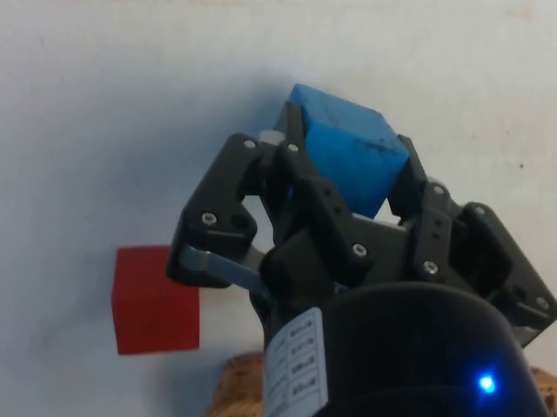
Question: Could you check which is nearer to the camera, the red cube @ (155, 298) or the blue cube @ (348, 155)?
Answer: The blue cube

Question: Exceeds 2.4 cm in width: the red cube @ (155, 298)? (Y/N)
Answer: Y

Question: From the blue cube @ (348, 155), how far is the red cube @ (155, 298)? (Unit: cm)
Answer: 15.2 cm

